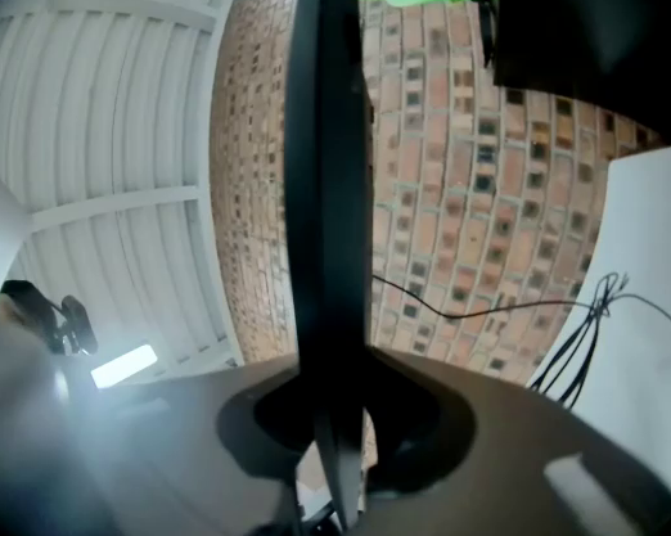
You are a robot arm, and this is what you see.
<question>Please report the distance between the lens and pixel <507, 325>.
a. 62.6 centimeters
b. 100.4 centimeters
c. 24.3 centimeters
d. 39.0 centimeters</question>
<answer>d</answer>
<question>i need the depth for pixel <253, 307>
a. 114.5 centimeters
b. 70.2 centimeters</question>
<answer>a</answer>
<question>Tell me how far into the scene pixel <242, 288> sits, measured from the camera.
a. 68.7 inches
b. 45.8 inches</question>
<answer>b</answer>
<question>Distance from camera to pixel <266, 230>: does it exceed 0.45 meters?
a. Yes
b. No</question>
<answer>a</answer>
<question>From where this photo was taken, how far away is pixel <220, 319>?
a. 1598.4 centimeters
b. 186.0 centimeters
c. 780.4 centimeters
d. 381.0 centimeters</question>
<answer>b</answer>
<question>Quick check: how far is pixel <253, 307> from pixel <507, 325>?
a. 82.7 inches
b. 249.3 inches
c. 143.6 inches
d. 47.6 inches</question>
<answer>d</answer>
